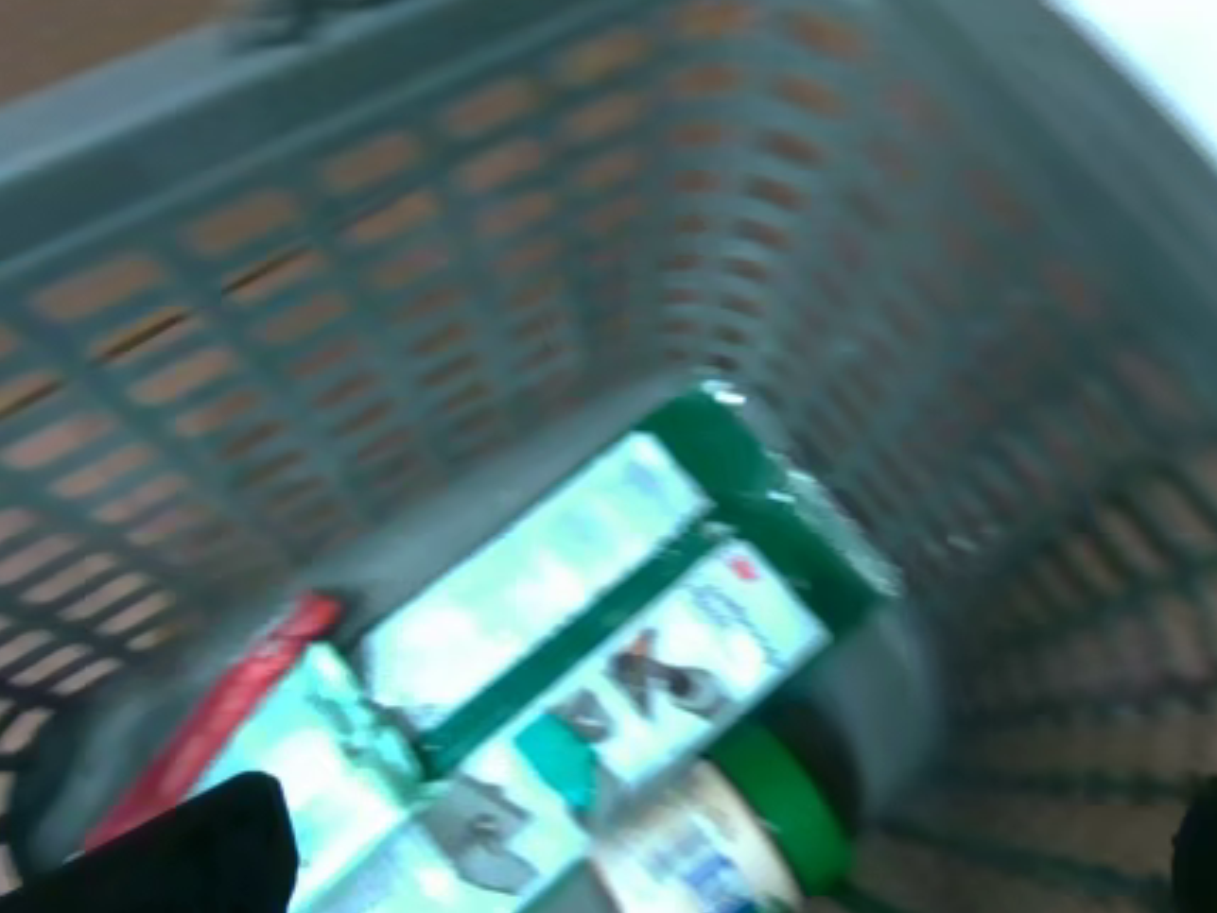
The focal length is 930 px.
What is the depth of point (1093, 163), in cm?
22.7
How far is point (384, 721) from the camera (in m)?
0.37
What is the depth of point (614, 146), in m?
0.29
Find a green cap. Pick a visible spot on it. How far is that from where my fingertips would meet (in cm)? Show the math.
Where the fingertips would meet: pixel (717, 826), depth ≈ 9.5 cm
Green cap: pixel (750, 755), depth ≈ 36.0 cm
Ahead = object depth - fingertip depth = 36.0 - 9.5 = 26.5 cm
Right of the fingertips ≈ 1.0 cm
Down from the fingertips ≈ 6.6 cm
Straight-line distance = √(ahead² + right² + down²) = √(26.5² + 1.0² + 6.6²) = 27.3 cm
